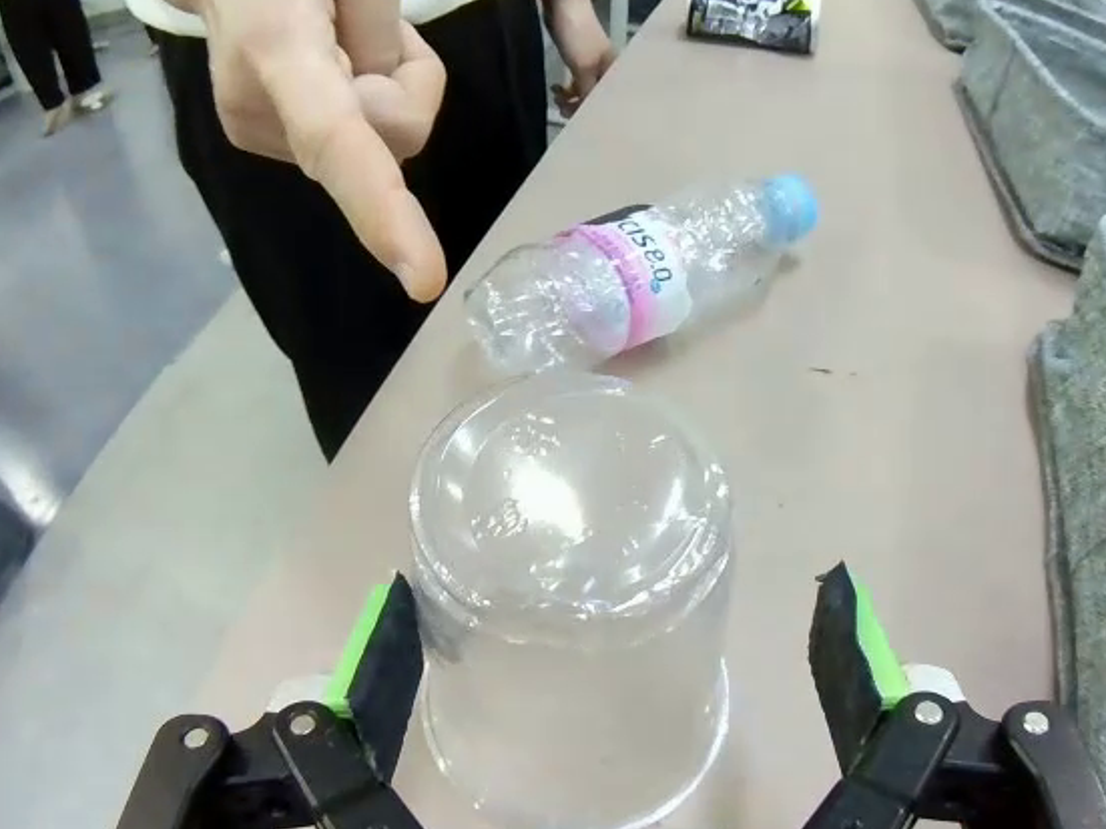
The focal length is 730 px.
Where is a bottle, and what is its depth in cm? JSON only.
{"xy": [575, 300], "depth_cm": 26.2}
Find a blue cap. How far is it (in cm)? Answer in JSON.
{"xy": [789, 201], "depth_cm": 31.7}
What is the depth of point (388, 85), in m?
0.206
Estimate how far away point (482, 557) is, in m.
0.116
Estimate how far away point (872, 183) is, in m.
0.398
